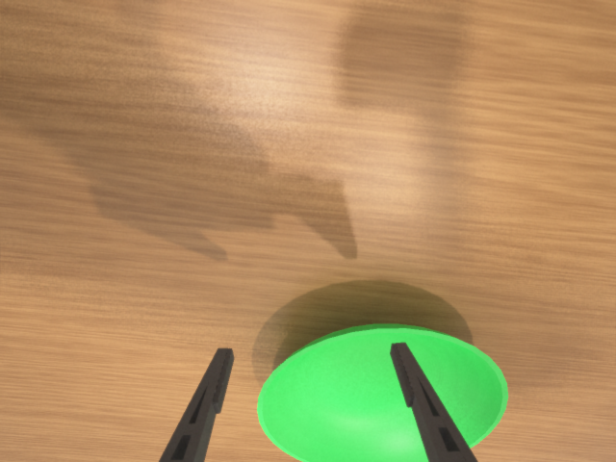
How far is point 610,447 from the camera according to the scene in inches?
9.04

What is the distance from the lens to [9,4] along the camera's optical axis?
99 mm

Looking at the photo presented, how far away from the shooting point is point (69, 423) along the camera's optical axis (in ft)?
0.739

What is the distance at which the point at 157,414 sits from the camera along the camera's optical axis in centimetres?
21.7

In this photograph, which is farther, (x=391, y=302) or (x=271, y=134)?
(x=391, y=302)

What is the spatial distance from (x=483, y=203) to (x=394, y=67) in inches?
2.98

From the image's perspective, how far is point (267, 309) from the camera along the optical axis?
165mm

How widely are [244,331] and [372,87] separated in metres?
0.152

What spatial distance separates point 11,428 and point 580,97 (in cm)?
43.8

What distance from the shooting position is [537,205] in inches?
5.18

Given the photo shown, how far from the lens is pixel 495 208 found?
13.3 centimetres

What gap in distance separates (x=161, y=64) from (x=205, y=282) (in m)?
0.106

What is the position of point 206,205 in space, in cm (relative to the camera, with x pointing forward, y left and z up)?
(13.4, 5.0, 1.2)

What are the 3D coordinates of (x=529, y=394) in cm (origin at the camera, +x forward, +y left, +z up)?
(19.8, -16.1, -11.8)

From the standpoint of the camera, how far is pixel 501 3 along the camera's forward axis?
9.7 centimetres

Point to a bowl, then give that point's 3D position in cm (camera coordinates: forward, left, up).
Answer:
[366, 397], at (19.6, -4.2, -11.9)

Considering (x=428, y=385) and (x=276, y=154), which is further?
(x=276, y=154)

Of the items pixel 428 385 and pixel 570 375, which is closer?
pixel 428 385
